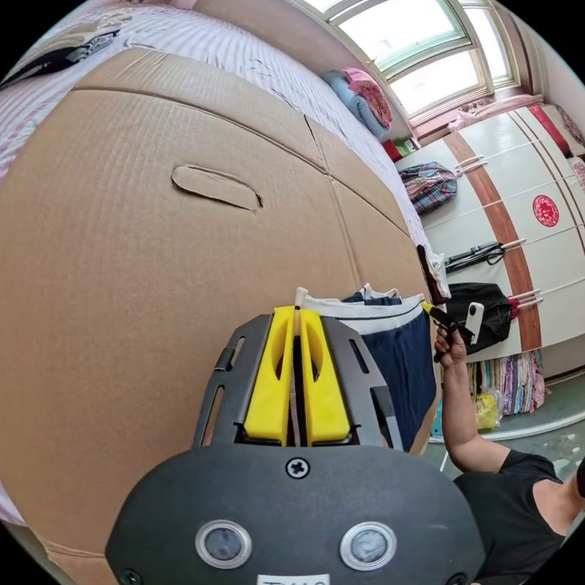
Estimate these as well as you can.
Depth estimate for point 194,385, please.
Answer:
It's roughly 174 mm from the lens.
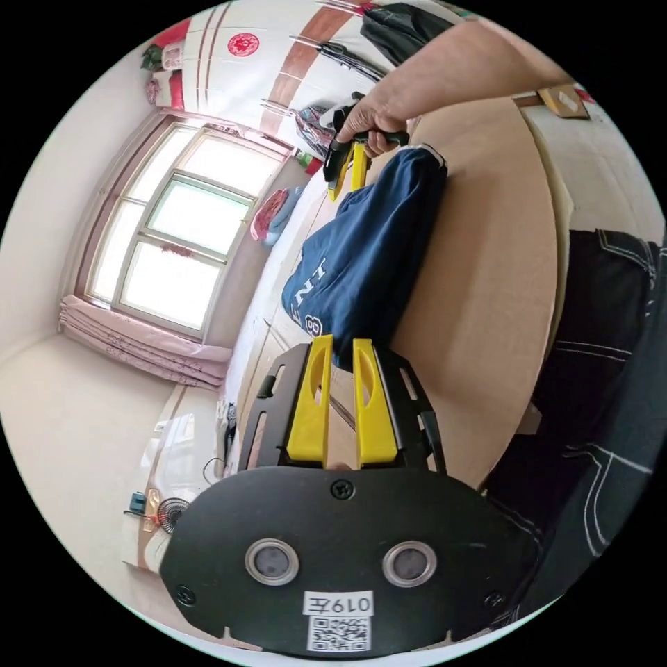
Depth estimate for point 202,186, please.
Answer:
It's roughly 2258 mm from the lens.
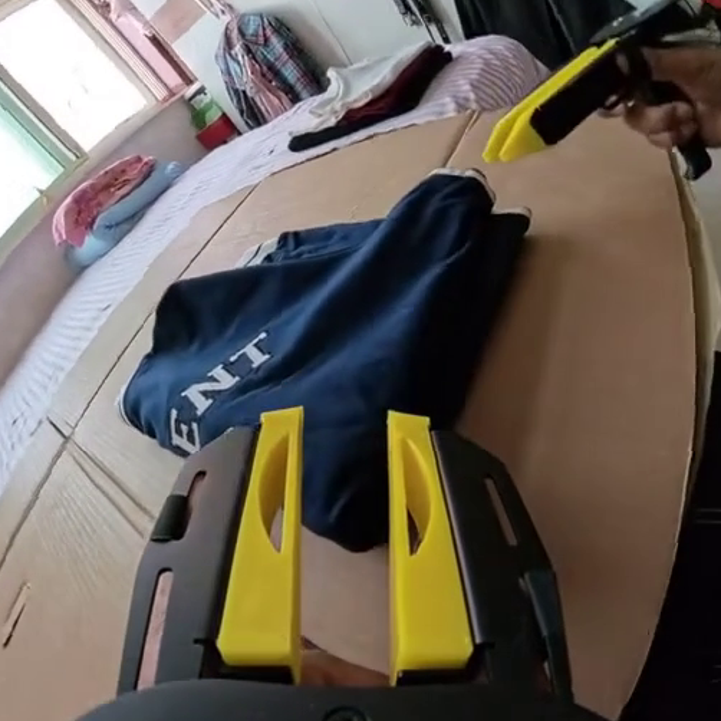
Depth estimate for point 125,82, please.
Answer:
It's roughly 2883 mm from the lens.
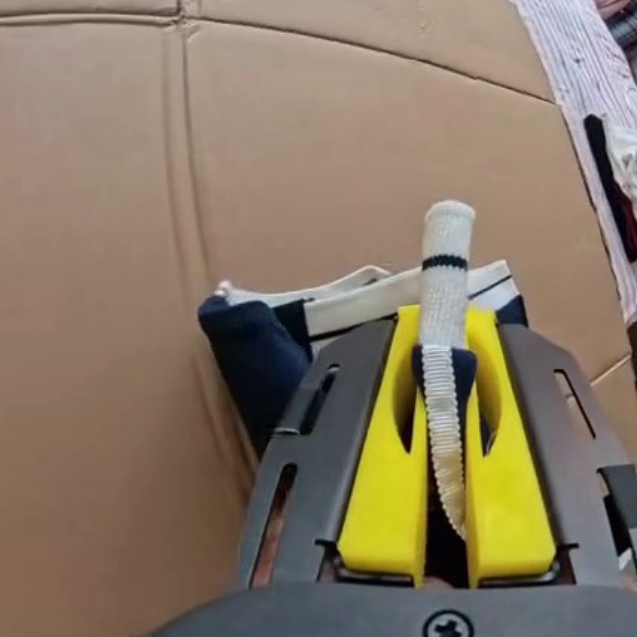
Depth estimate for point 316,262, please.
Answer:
It's roughly 440 mm from the lens.
